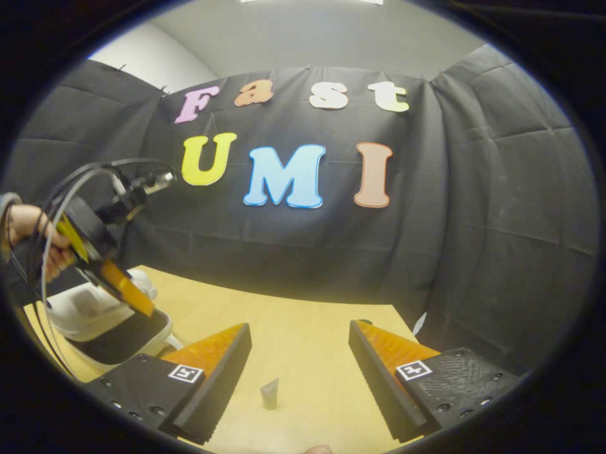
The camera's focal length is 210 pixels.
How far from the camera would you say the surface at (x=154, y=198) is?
87.0 centimeters
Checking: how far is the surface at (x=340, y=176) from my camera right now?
77.8 centimeters
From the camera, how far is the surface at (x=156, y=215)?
87.1 centimeters
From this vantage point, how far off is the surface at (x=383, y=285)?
75.2 centimeters
